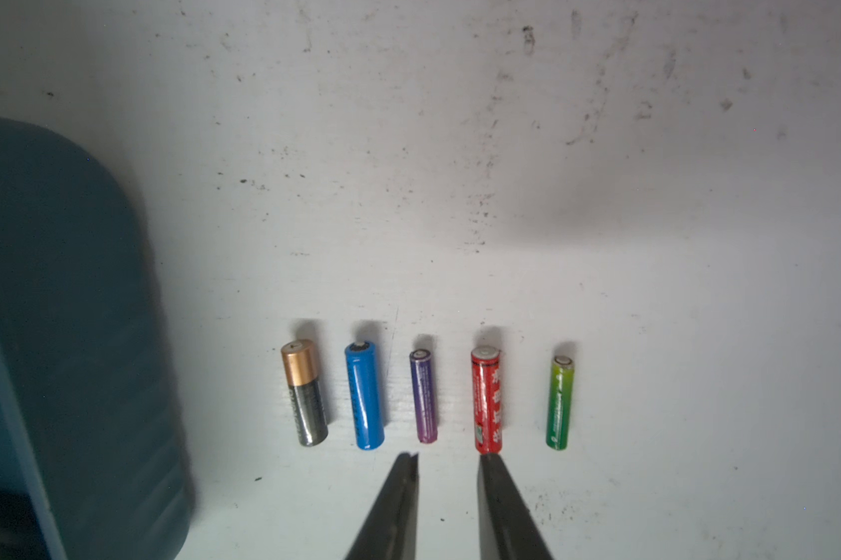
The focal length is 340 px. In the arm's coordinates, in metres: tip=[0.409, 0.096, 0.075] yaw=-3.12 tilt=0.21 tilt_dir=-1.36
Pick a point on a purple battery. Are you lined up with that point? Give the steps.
Purple battery: pixel (420, 358)
Where the gripper would land: (447, 355)
Offset right in the image: about -0.011 m
Offset up in the image: about 0.002 m
Image right, in the arm's axes = (cos(yaw), sin(yaw)) = (cos(-3.12), sin(-3.12)) = (-1.000, -0.022)
Image up, in the arm's axes = (-sin(yaw), cos(yaw)) = (0.022, -1.000)
Move = offset right * image right + offset up * image up = -0.011 * (-1.000, -0.022) + 0.002 * (0.022, -1.000) = (0.011, -0.002) m
Goal = tip + move = (0.409, 0.096) + (0.011, -0.002) = (0.420, 0.094) m
Distance to move = sqrt(0.011^2 + (-0.002)^2) = 0.011 m
Lined up (within 0.02 m)? 0.011 < 0.02, so yes
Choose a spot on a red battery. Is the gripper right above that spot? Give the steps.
Red battery: pixel (487, 404)
Where the gripper would land: (447, 355)
Offset right in the image: about 0.020 m
Offset up in the image: about -0.015 m
Image right, in the arm's axes = (cos(yaw), sin(yaw)) = (cos(-3.12), sin(-3.12)) = (-1.000, -0.022)
Image up, in the arm's axes = (-sin(yaw), cos(yaw)) = (0.022, -1.000)
Move = offset right * image right + offset up * image up = 0.020 * (-1.000, -0.022) + (-0.015) * (0.022, -1.000) = (-0.020, 0.015) m
Goal = tip + move = (0.409, 0.096) + (-0.020, 0.015) = (0.389, 0.111) m
Distance to move = sqrt((-0.020)^2 + 0.015^2) = 0.025 m
Lined up (within 0.02 m)? 0.025 >= 0.02, so no
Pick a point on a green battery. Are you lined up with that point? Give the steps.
Green battery: pixel (564, 368)
Where the gripper would land: (447, 355)
Offset right in the image: about 0.054 m
Offset up in the image: about 0.000 m
Image right, in the arm's axes = (cos(yaw), sin(yaw)) = (cos(-3.12), sin(-3.12)) = (-1.000, -0.022)
Image up, in the arm's axes = (-sin(yaw), cos(yaw)) = (0.022, -1.000)
Move = offset right * image right + offset up * image up = 0.054 * (-1.000, -0.022) + 0.000 * (0.022, -1.000) = (-0.054, -0.001) m
Goal = tip + move = (0.409, 0.096) + (-0.054, -0.001) = (0.355, 0.095) m
Distance to move = sqrt((-0.054)^2 + (-0.001)^2) = 0.054 m
Lined up (within 0.02 m)? 0.054 >= 0.02, so no
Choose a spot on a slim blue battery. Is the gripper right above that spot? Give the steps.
Slim blue battery: pixel (361, 352)
Where the gripper would land: (447, 355)
Offset right in the image: about -0.038 m
Offset up in the image: about 0.006 m
Image right, in the arm's axes = (cos(yaw), sin(yaw)) = (cos(-3.12), sin(-3.12)) = (-1.000, -0.022)
Image up, in the arm's axes = (-sin(yaw), cos(yaw)) = (0.022, -1.000)
Move = offset right * image right + offset up * image up = -0.038 * (-1.000, -0.022) + 0.006 * (0.022, -1.000) = (0.038, -0.005) m
Goal = tip + move = (0.409, 0.096) + (0.038, -0.005) = (0.447, 0.091) m
Distance to move = sqrt(0.038^2 + (-0.005)^2) = 0.038 m
Lined up (within 0.02 m)? 0.038 >= 0.02, so no
